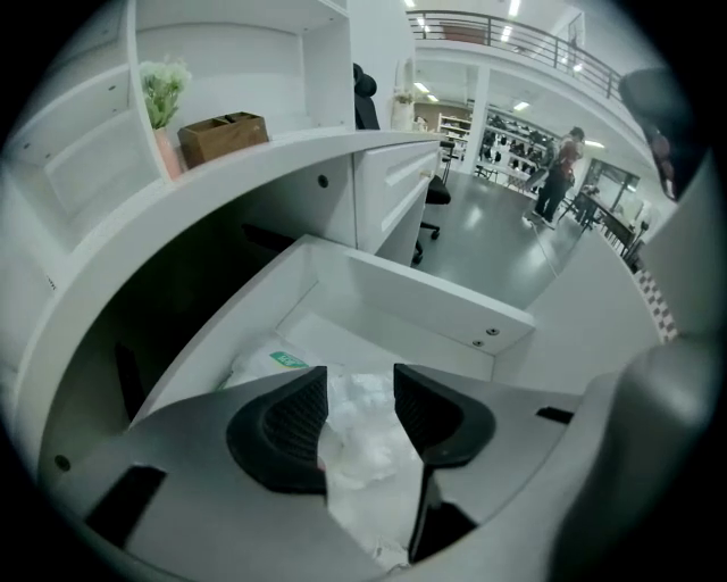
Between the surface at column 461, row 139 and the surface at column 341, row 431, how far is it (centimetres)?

524.7 centimetres

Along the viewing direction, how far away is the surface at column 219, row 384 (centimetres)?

15.0 centimetres

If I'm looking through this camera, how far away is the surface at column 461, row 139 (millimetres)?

2991 millimetres

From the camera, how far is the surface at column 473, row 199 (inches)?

80.3 inches

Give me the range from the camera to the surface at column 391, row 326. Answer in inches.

8.8 inches

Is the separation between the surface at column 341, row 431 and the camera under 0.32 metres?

yes

